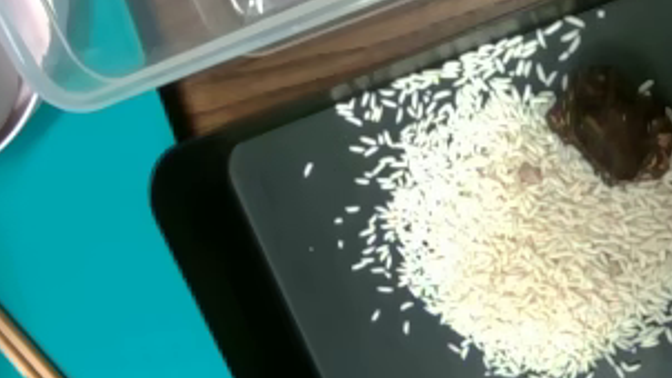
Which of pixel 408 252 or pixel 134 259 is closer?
pixel 408 252

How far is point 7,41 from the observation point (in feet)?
0.656

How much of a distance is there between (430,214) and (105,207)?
0.516 feet

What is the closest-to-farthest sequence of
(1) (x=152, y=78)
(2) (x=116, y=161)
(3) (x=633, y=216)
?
(1) (x=152, y=78)
(3) (x=633, y=216)
(2) (x=116, y=161)

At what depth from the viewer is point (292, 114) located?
28.7 centimetres

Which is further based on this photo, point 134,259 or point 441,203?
point 134,259

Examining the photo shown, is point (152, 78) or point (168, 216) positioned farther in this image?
point (168, 216)

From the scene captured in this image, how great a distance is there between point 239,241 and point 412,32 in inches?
4.56

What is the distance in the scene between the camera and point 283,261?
317 mm

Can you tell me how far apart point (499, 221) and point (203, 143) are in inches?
4.57

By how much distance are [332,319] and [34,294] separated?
16.6cm

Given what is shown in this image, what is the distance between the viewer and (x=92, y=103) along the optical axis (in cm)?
19.7

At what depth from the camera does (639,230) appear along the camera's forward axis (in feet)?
0.813

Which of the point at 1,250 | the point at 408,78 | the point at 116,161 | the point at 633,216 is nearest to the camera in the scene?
the point at 633,216

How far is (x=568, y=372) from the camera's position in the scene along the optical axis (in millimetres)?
279

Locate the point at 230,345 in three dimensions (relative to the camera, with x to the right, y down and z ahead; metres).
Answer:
(-0.042, 0.064, 0.296)

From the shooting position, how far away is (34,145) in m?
0.349

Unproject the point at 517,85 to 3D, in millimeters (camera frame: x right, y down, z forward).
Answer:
(64, -37, 252)

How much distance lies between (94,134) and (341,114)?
4.74 inches

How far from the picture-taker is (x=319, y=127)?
0.951ft

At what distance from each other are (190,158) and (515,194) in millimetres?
125

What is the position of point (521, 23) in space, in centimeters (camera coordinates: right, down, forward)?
(6.4, -5.7, 24.5)

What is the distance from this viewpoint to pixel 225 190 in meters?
0.311
